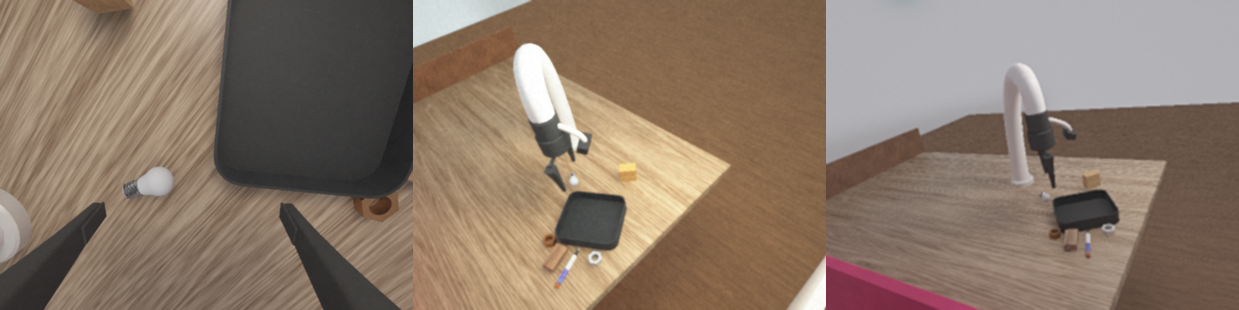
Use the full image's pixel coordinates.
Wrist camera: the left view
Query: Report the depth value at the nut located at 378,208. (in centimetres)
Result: 23.6cm
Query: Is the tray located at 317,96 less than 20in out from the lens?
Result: yes
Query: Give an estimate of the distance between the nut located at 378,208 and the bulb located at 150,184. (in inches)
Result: 8.8in
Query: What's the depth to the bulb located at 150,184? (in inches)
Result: 8.6in
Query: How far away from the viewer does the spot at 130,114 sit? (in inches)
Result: 9.0in
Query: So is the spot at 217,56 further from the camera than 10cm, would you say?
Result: yes
